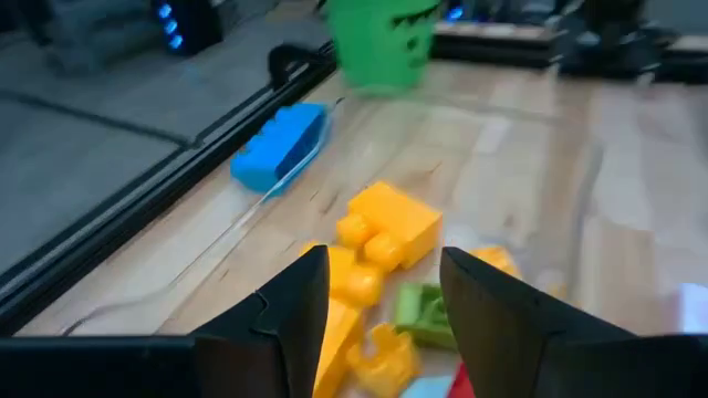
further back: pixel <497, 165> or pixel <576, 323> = Pixel <497, 165>.
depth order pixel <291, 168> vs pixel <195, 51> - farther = Pixel <195, 51>.
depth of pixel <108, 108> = 260 cm.
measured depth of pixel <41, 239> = 162 cm.
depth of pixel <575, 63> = 47 cm.
